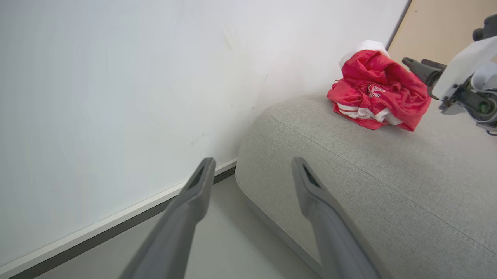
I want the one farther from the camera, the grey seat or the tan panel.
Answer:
That would be the tan panel.
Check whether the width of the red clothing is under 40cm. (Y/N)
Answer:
Y
